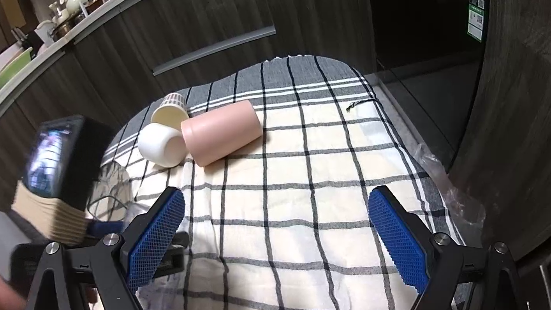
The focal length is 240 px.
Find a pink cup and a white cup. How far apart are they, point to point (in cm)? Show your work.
Pink cup: pixel (217, 132), depth ≈ 31.2 cm
White cup: pixel (161, 143), depth ≈ 32.8 cm
Offset across the image ≈ 9.5 cm
Depth offset = 32.8 - 31.2 = 1.6 cm
Straight-line distance = √(offset across the image² + depth offset²) = √(9.5² + 1.6²) = 9.6 cm
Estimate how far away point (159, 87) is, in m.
1.021
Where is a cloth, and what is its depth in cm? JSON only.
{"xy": [288, 273], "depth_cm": 19.7}
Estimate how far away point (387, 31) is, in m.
0.748
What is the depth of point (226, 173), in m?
0.323
